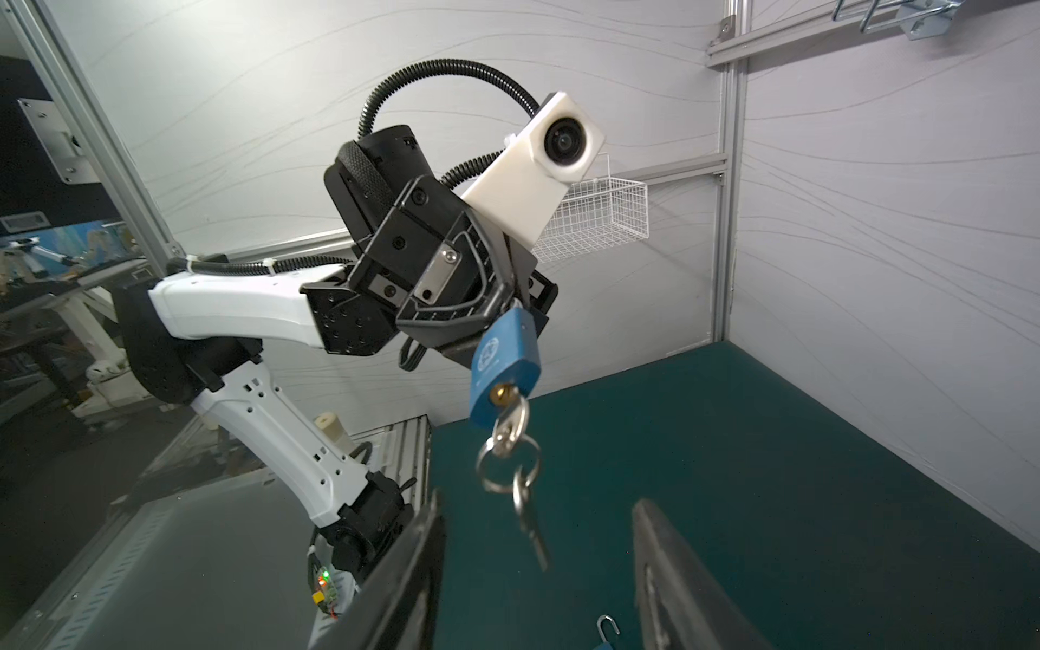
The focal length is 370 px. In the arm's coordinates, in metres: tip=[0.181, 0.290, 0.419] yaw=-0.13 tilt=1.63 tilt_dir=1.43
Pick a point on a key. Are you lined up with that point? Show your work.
Key: at (509, 418)
Where the gripper would land, going straight down: below the picture
Offset right in the picture ≈ -0.004 m
Offset up in the picture ≈ 0.011 m
Picture right, in the arm's axes = (cos(yaw), sin(yaw)) = (cos(-0.13), sin(-0.13)) = (0.992, -0.130)
Picture up, in the arm's axes = (-sin(yaw), cos(yaw)) = (0.130, 0.992)
Move = offset right × picture right + offset up × picture up = -0.004 × (0.992, -0.130) + 0.011 × (0.130, 0.992) = (-0.003, 0.011) m
Goal = tip + move = (0.181, 0.290) + (-0.003, 0.011) = (0.178, 0.301) m
Distance to move = √((-0.003)² + 0.011²) = 0.011 m
Lined up (within 0.02 m)? 0.011 < 0.02, so yes
